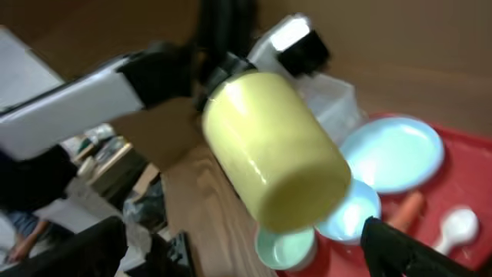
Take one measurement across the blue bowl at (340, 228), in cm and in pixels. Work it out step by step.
Actual size ≈ 11.0 cm
Edges: (333, 239), (373, 189)
Size in pixels = √((373 − 333)² + (239 − 189)²) = 64 px
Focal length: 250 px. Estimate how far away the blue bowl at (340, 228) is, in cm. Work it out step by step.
Distance = focal length × actual size ÷ size in pixels = 250 × 11.0 ÷ 64 = 43.0 cm
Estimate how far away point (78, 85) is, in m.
0.27
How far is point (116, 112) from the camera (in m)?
0.29
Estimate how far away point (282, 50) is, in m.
0.23
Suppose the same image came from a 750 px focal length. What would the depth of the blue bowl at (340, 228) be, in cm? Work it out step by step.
Distance = focal length × actual size ÷ size in pixels = 750 × 11.0 ÷ 64 = 128.9 cm
